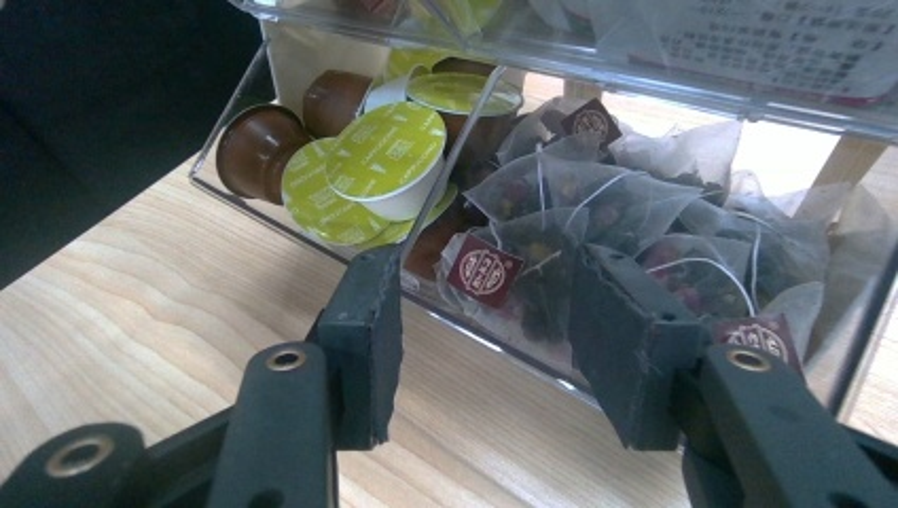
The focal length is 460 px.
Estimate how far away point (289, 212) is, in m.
0.200
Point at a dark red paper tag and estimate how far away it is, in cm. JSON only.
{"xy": [483, 271], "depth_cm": 14.9}
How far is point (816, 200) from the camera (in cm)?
15.3
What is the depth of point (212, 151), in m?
0.223
